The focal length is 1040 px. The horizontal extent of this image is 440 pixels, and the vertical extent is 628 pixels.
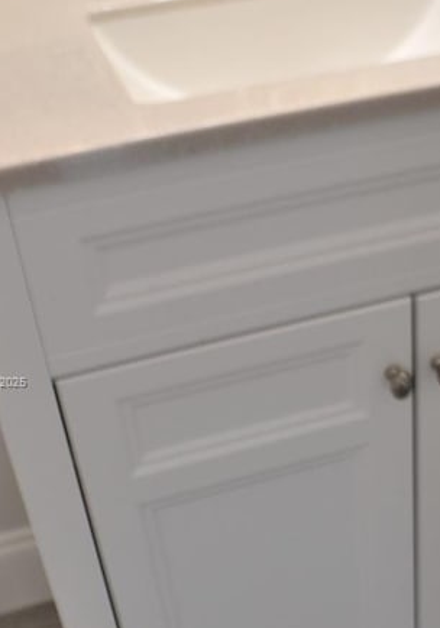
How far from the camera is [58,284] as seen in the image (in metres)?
0.90

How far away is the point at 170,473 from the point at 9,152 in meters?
0.35

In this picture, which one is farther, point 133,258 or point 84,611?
point 84,611

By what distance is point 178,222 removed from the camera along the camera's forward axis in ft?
2.99

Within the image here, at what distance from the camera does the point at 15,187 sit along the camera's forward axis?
2.79 feet

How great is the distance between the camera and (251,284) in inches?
37.5

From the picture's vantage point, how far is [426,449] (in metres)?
1.11

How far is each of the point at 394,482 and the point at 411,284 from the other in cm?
25

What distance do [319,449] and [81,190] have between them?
0.38 meters

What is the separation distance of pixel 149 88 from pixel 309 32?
216mm

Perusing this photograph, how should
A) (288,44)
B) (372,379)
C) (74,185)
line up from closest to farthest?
(74,185)
(372,379)
(288,44)

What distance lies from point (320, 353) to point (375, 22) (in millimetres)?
477

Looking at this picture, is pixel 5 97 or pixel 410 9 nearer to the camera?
pixel 5 97

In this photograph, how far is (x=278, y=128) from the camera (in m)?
0.88

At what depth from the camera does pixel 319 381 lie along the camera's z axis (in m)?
1.03

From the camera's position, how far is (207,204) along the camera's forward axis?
91cm

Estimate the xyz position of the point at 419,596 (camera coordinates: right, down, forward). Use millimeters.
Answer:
(240, 343, 1229)

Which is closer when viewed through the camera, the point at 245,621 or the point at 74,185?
the point at 74,185

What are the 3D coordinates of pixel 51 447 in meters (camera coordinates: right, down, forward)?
(-0.16, 0.13, 0.98)

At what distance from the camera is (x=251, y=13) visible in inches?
48.5

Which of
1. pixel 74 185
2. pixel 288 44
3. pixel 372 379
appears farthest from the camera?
pixel 288 44

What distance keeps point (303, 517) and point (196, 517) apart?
0.40 ft

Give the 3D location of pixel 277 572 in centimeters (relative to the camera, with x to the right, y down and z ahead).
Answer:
(6, 29, 114)
